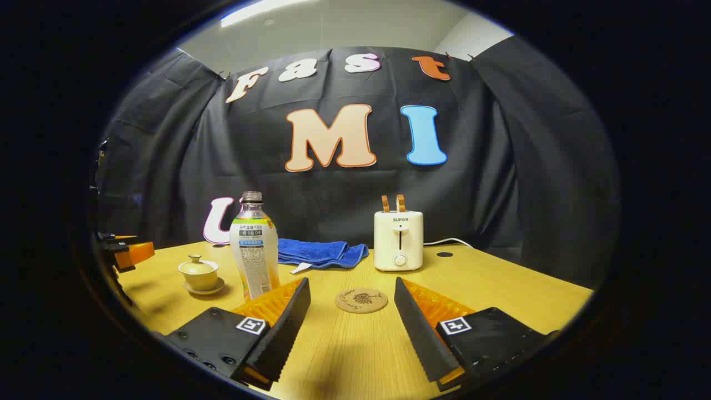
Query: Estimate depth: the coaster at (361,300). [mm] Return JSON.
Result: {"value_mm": 296}
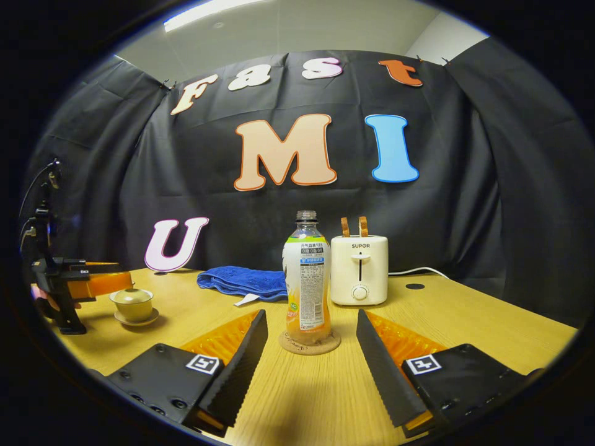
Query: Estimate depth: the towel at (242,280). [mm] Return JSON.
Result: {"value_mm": 551}
